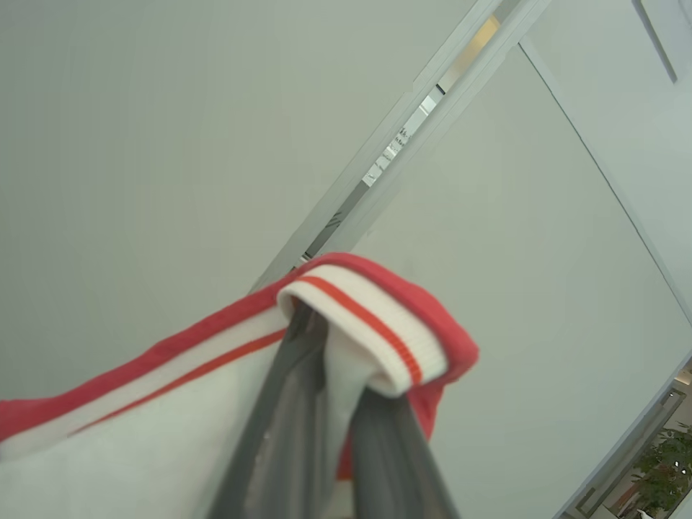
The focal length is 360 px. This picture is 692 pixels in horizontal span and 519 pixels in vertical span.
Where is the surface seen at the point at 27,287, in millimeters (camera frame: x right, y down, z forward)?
(-423, 38, 428)

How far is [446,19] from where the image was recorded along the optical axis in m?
0.532

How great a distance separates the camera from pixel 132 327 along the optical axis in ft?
1.605

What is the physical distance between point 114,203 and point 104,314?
0.159m

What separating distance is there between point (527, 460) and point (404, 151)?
766 mm

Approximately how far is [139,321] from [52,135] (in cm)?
26.7

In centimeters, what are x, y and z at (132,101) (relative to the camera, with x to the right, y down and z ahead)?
(-26.7, -19.9, 41.8)

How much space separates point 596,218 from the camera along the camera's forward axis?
0.725 m

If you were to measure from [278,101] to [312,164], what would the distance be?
0.323 ft

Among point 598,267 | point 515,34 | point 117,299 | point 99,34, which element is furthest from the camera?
point 598,267

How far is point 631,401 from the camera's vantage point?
922 millimetres

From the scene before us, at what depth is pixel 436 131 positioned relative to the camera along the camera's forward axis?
1.850 feet

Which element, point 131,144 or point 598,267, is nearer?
point 131,144

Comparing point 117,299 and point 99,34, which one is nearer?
point 99,34

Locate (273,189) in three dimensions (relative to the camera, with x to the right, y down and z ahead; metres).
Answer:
(-0.106, -0.102, 0.510)

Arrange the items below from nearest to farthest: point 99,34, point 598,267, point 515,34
point 99,34, point 515,34, point 598,267

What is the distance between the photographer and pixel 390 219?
57.6 centimetres

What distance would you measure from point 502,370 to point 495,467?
0.818 feet

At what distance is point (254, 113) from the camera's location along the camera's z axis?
47.3 cm

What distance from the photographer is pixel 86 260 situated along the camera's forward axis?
447 mm

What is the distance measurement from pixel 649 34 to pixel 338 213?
0.680 metres

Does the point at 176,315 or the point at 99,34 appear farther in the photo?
the point at 176,315

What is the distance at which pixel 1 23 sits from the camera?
34.9 cm
